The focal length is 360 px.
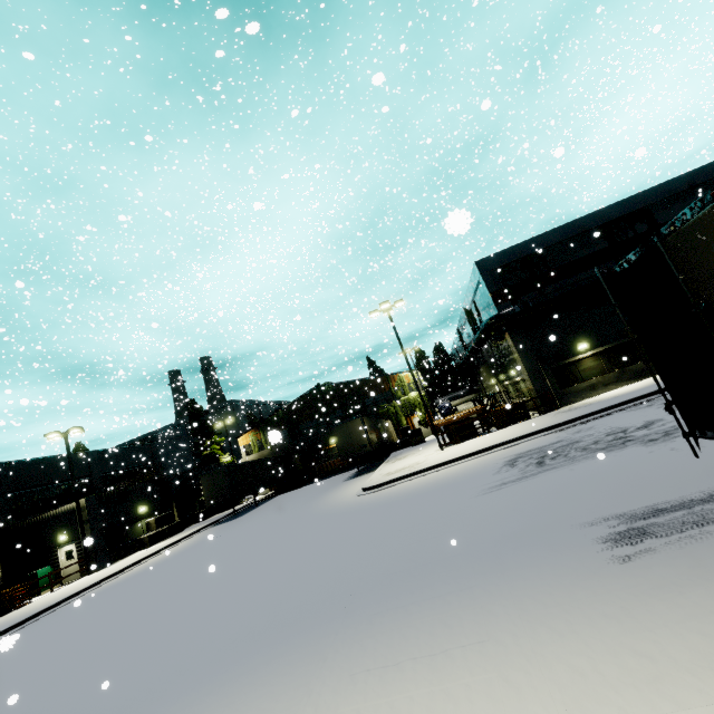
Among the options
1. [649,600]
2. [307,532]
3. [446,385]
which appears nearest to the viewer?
[649,600]

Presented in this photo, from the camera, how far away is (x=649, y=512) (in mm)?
6082

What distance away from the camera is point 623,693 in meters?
3.14

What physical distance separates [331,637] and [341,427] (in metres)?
21.7

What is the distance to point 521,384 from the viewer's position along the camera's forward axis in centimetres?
2662

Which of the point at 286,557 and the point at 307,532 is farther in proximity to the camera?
the point at 307,532

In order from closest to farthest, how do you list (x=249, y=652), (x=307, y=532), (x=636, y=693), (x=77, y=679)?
(x=636, y=693) < (x=249, y=652) < (x=77, y=679) < (x=307, y=532)

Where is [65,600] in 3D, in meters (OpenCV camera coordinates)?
(-14.59, 12.19, 17.86)

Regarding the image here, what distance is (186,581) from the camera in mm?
13219

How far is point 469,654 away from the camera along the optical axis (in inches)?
169

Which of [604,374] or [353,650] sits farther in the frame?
[604,374]

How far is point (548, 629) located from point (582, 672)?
733 mm

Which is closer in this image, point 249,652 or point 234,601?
point 249,652

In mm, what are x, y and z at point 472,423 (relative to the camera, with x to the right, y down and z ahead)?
(7717, 4436, 23859)

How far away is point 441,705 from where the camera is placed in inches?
146

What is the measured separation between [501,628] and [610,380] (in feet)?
73.6

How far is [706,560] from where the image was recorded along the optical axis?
443 cm

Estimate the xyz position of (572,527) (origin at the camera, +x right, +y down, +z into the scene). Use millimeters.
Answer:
(3973, 3131, 6570)

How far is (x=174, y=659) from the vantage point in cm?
707

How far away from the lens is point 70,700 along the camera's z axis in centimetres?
696

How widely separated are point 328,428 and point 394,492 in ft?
91.5

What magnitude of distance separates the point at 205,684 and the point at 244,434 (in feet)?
137

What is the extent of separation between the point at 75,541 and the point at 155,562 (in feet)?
30.5
